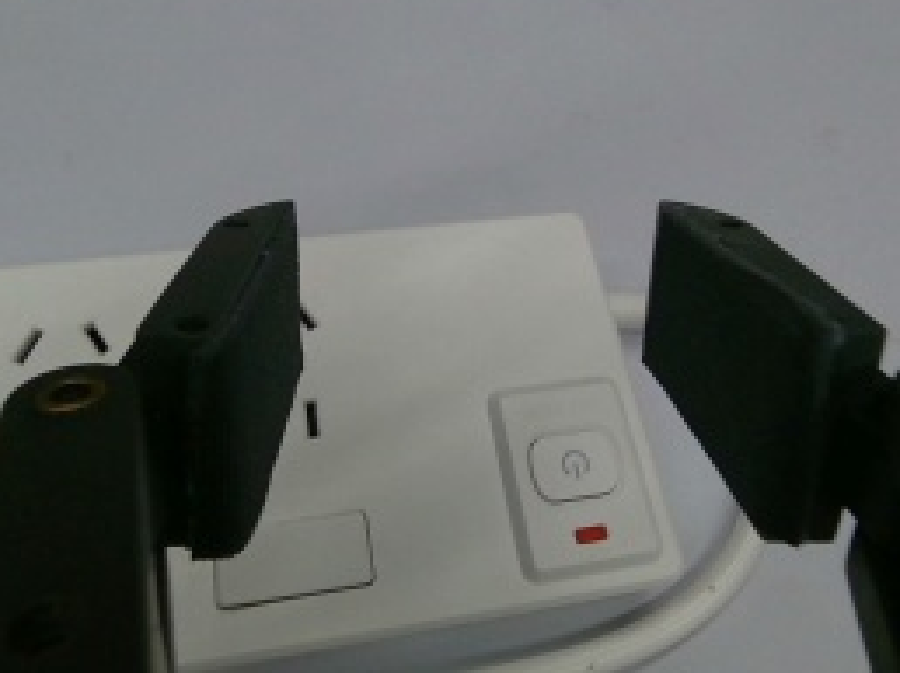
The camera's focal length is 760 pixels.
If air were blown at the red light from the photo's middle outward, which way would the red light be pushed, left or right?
right
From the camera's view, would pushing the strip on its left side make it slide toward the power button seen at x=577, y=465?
yes
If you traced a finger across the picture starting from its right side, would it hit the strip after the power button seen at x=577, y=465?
yes
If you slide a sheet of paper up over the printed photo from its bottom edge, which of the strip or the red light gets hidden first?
the red light
